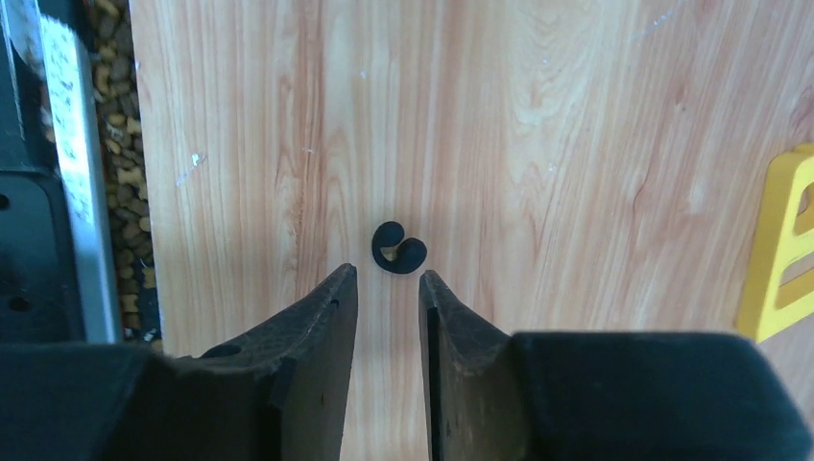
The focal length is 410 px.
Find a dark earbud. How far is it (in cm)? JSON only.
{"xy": [411, 252], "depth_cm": 20.1}
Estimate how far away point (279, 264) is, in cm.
18.8
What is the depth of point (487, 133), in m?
0.197
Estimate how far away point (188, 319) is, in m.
0.184
